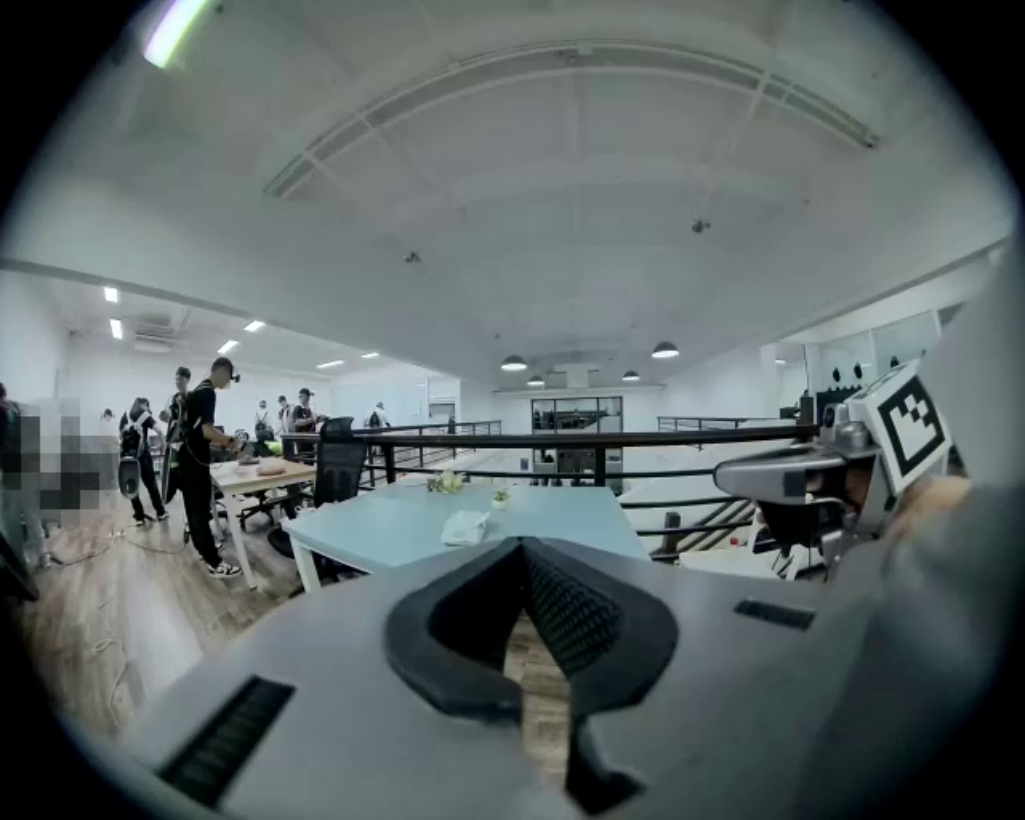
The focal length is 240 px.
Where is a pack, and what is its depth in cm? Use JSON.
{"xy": [466, 526], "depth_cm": 68.8}
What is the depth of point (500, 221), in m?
2.503
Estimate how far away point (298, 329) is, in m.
2.023
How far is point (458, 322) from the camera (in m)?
4.966
